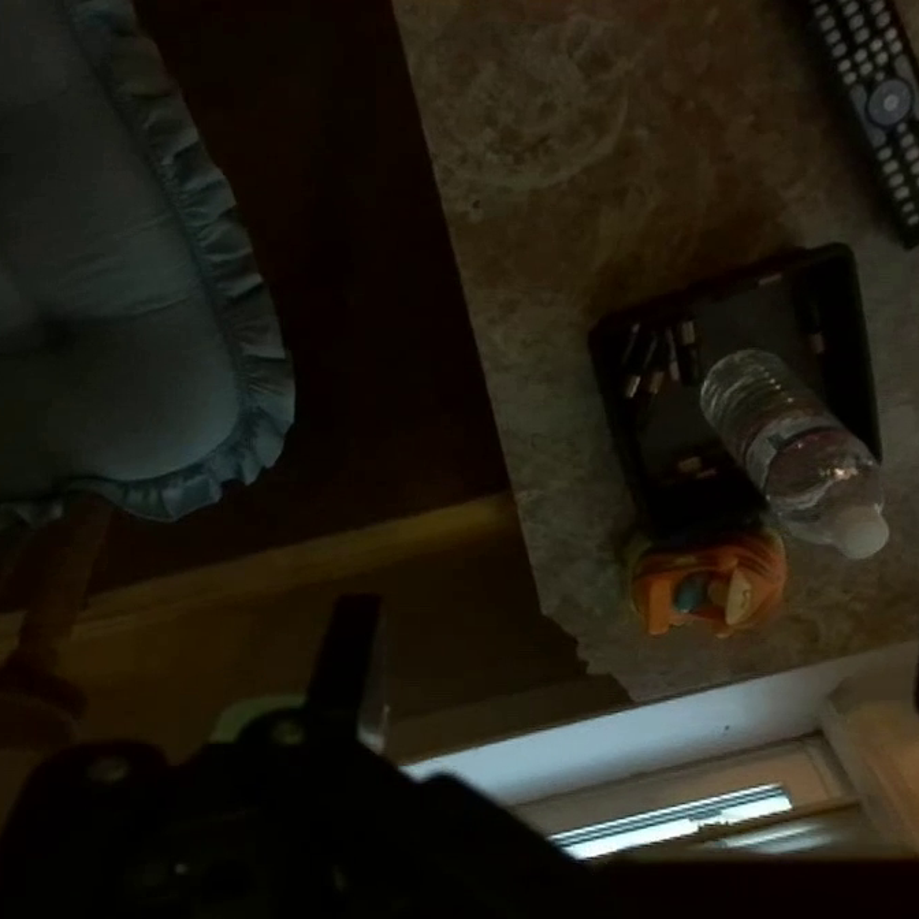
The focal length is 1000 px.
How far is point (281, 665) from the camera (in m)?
1.14
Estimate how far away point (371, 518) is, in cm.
132.0
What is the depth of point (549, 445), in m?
0.72
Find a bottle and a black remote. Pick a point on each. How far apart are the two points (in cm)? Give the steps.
Bottle: pixel (795, 446), depth ~ 57.2 cm
Black remote: pixel (885, 66), depth ~ 58.1 cm
Gap in the image plane ~ 22.7 cm
Depth gap = 58.1 - 57.2 = 0.9 cm
Total distance = sqrt(gap in the image plane**2 + depth gap**2) = sqrt(22.7**2 + 0.9**2) = 22.7 cm
